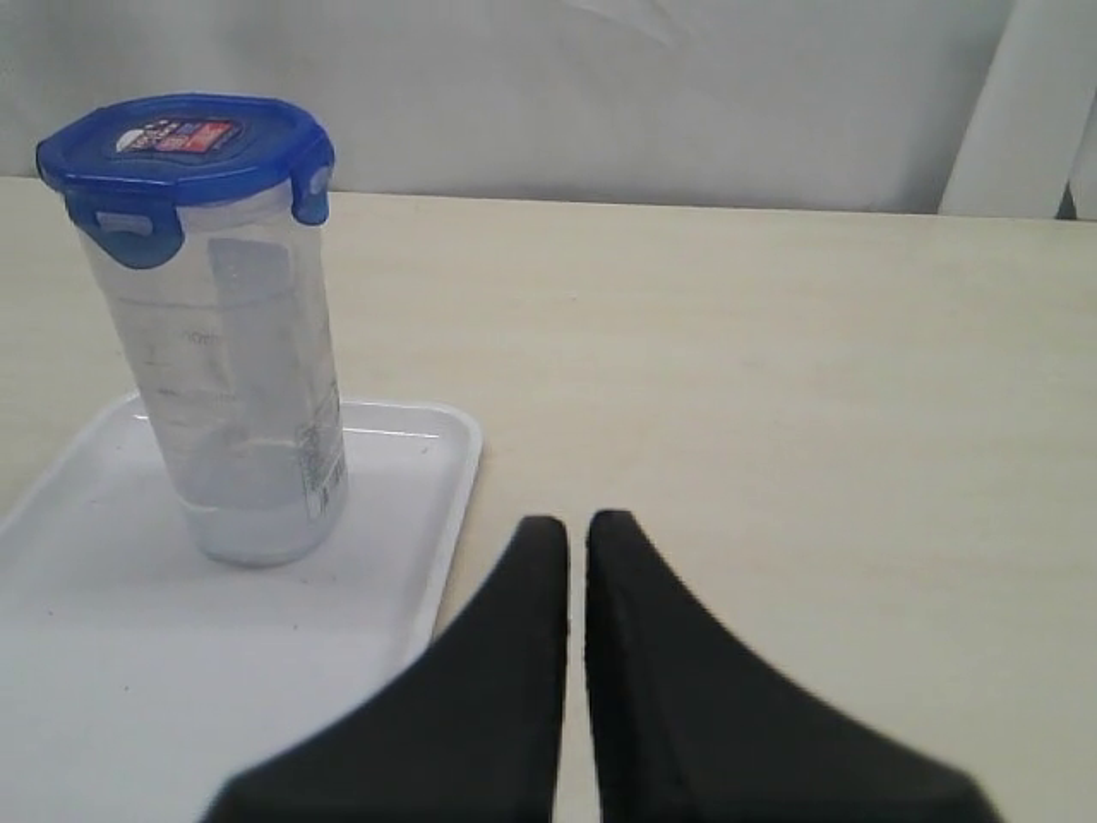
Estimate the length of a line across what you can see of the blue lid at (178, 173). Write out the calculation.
Physical size ~ 8.1 cm
Edge pixels: (67, 202), (326, 136)
Size in pixels = sqrt((326 - 67)**2 + (202 - 136)**2) = 267 px
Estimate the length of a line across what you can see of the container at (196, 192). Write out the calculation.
Physical size ~ 18.6 cm
Edge pixels: (160, 99), (337, 521)
Size in pixels = sqrt((337 - 160)**2 + (521 - 99)**2) = 458 px
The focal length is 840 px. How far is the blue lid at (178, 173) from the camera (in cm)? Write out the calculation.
Depth = focal length * physical size / size in pixels = 840 * 8.1 / 267 = 25.5 cm
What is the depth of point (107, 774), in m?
0.286
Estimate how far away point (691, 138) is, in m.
0.723
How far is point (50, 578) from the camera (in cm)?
35.4
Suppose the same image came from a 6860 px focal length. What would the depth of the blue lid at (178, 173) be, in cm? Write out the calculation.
Depth = focal length * physical size / size in pixels = 6860 * 8.1 / 267 = 208.1 cm
